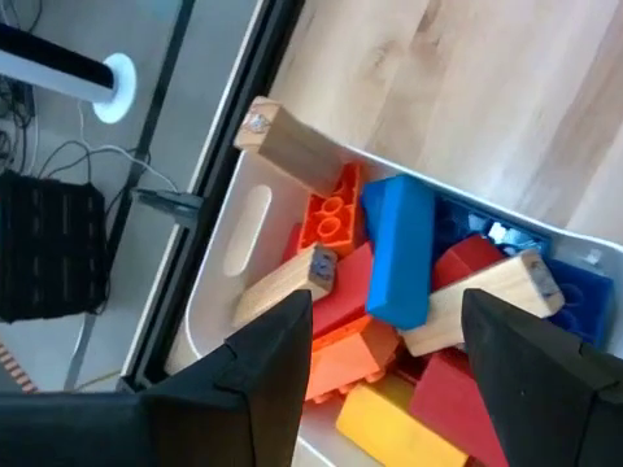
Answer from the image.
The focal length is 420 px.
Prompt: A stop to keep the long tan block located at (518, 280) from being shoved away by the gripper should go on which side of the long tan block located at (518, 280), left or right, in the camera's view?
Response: right

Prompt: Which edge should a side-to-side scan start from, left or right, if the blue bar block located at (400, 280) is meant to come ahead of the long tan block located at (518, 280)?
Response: left

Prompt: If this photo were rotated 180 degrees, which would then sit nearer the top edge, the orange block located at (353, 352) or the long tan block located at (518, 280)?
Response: the orange block

